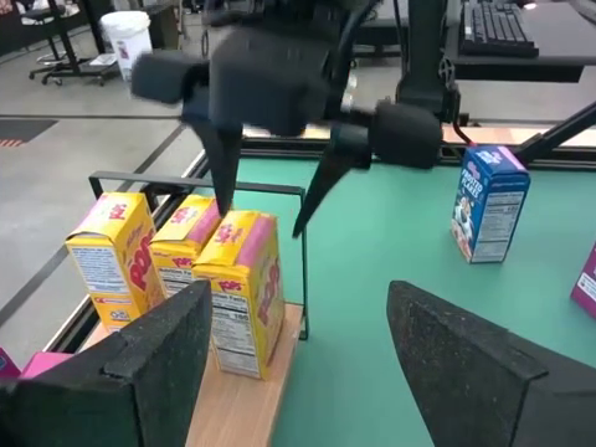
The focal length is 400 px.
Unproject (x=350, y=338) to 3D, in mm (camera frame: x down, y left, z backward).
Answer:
(118, -53, -418)

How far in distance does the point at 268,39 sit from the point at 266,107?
0.04 meters

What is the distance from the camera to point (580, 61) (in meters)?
0.92

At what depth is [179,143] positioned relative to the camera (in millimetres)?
2815

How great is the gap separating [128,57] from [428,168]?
4363 millimetres

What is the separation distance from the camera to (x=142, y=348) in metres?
0.07

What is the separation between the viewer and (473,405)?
72 millimetres

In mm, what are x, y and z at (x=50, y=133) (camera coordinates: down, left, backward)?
(-723, 1986, -3053)

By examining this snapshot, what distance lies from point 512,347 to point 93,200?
2.50 m

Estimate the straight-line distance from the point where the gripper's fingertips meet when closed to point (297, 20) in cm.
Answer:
16.1

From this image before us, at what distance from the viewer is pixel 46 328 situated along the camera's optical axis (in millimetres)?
1500

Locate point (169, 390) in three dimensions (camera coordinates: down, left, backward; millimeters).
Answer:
(31, 24, -72)

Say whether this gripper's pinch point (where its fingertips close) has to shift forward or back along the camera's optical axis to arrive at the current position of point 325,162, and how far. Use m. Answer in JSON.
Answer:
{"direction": "forward", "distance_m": 0.135}

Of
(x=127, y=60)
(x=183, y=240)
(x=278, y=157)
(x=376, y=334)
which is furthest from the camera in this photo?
(x=127, y=60)

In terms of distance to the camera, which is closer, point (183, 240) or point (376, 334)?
point (183, 240)

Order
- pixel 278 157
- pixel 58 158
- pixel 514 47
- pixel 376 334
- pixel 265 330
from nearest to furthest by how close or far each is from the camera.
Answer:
pixel 265 330 < pixel 376 334 < pixel 278 157 < pixel 514 47 < pixel 58 158

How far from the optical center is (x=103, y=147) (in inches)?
110.67

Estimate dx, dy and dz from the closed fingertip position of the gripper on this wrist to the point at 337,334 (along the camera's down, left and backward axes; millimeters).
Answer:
(96, -39, -313)

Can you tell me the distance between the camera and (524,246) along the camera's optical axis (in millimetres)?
518

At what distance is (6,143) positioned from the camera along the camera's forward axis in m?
2.94

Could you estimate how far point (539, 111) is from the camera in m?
2.79

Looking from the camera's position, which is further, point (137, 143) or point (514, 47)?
point (137, 143)

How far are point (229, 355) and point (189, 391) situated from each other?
0.836ft

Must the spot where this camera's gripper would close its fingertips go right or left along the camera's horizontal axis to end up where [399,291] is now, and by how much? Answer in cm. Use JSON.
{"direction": "right", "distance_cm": 2.4}

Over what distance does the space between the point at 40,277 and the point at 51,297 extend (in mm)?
168

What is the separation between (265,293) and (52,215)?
2.29 metres

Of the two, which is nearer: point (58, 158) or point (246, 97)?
point (246, 97)
